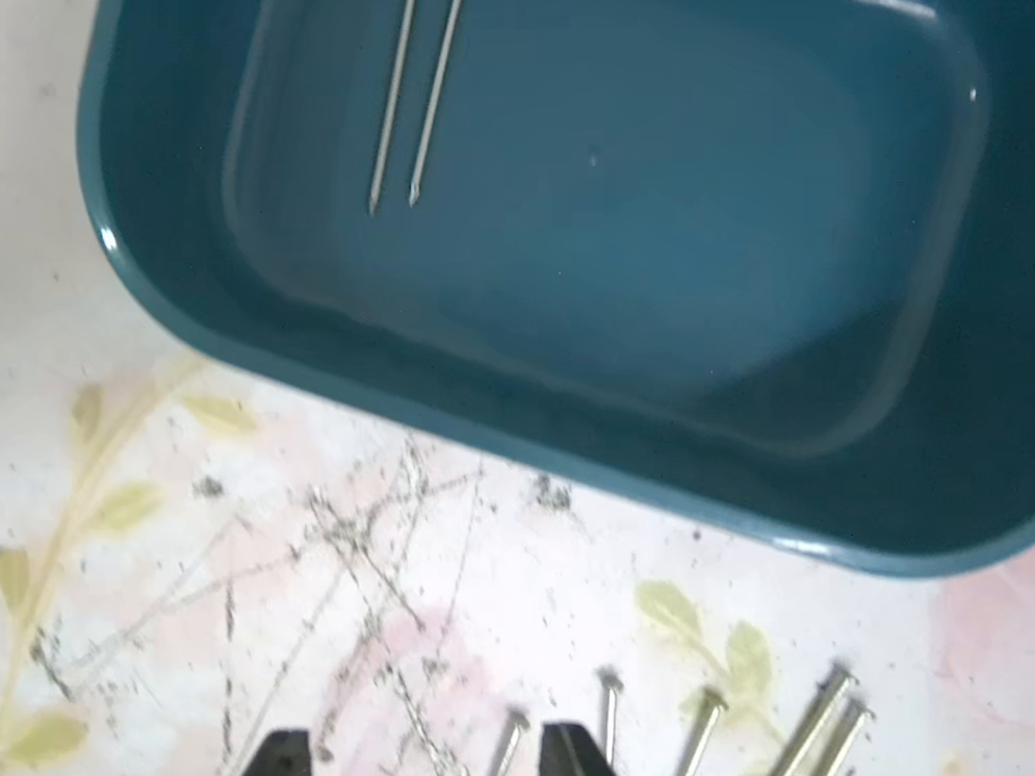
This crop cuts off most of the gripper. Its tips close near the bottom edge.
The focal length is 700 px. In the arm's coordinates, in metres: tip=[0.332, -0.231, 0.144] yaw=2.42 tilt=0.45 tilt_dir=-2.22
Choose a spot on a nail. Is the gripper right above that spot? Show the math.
Nail: at (836, 683)
Spot straight below the gripper: (444, 535)
Gap right in the picture ≈ 0.124 m
Gap up in the picture ≈ -0.044 m
Picture right, in the arm's axes = (cos(yaw), sin(yaw)) = (cos(2.42), sin(2.42)) = (-0.751, 0.661)
Picture up, in the arm's axes = (-sin(yaw), cos(yaw)) = (-0.661, -0.751)
Move = gap right × picture right + gap up × picture up = 0.124 × (-0.751, 0.661) + (-0.044) × (-0.661, -0.751) = (-0.064, 0.115) m
New position = tip + move = (0.332, -0.231) + (-0.064, 0.115) = (0.268, -0.116) m
Distance to move = √((-0.064)² + 0.115²) = 0.132 m
Lined up (within 0.02 m)? 0.132 ≥ 0.02, so no
